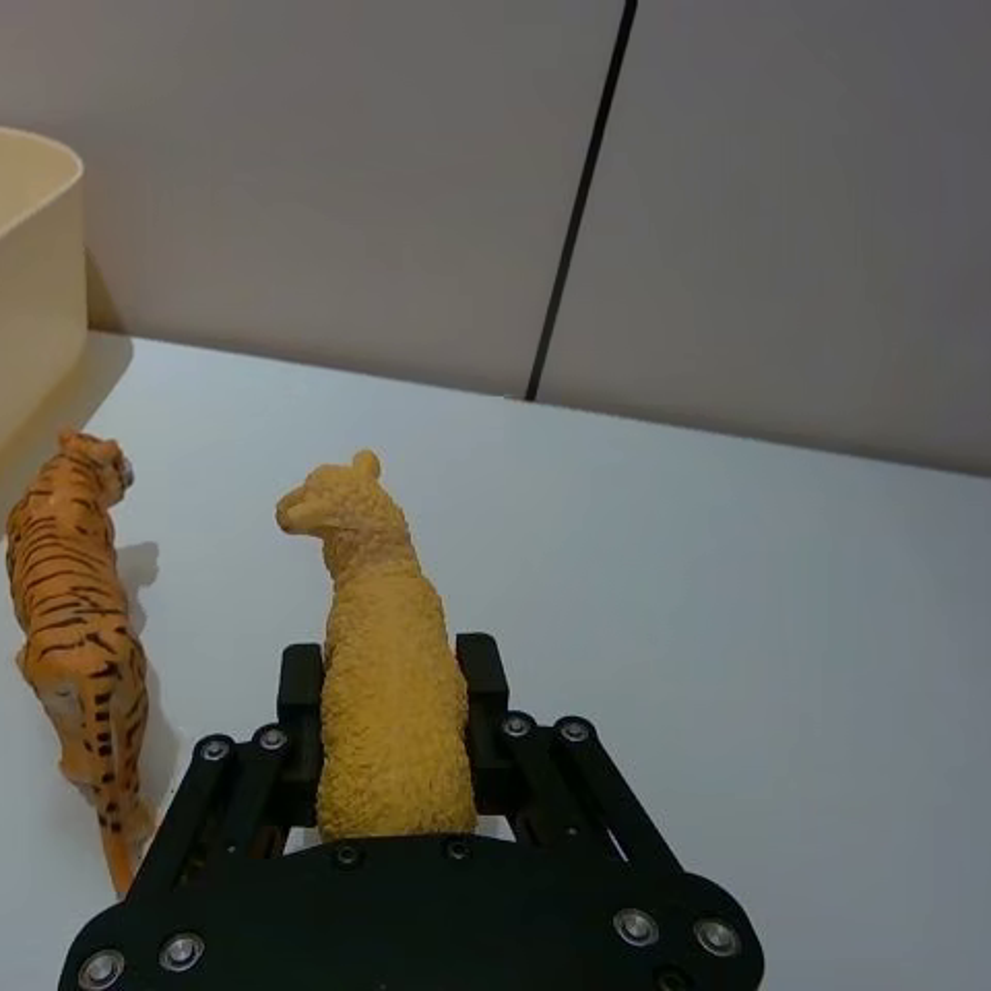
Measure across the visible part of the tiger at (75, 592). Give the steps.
Physical span ≈ 9.5 cm
Endpoints: (63, 432), (92, 805)
Span in pixels = sqrt((92 - 63)^2 + (805 - 432)^2) = 374 px
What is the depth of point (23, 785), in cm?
19.3
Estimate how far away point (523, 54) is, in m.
0.295
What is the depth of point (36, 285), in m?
0.272
